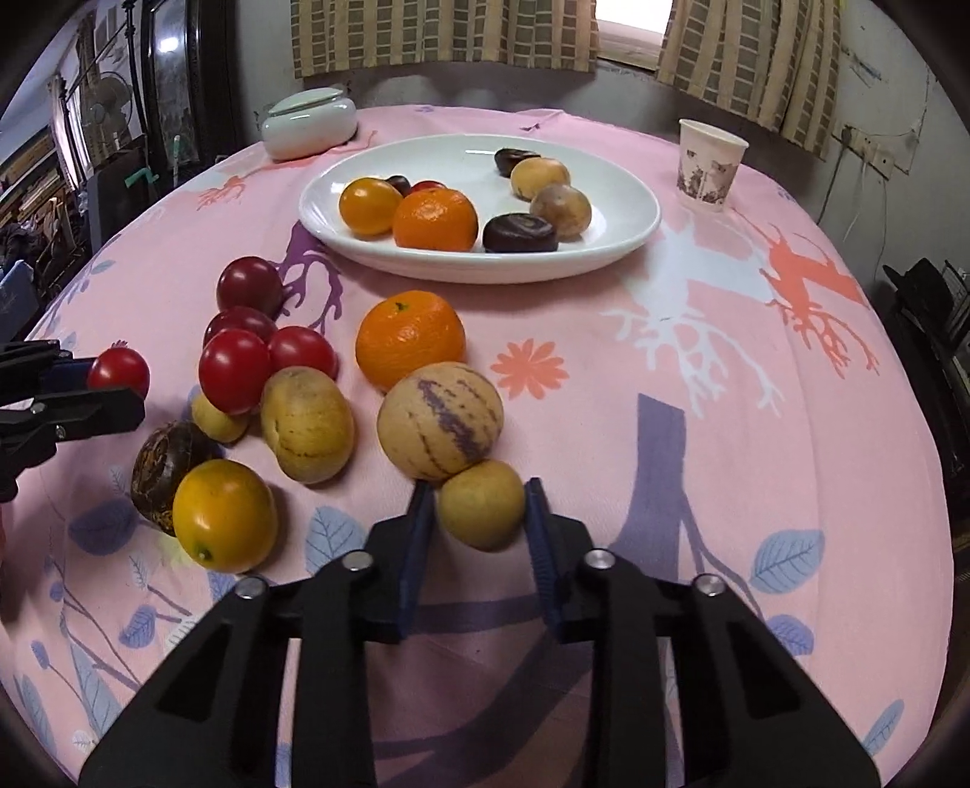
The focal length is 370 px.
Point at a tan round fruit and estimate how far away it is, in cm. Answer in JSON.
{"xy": [439, 422], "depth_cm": 11.0}
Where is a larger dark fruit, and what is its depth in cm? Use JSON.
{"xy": [507, 233], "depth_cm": 18.0}
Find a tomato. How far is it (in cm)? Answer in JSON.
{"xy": [234, 365], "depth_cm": 11.1}
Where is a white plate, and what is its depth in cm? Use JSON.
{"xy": [456, 160], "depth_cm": 29.9}
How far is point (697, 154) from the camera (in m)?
0.246
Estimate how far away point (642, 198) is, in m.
0.225
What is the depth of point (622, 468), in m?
0.132
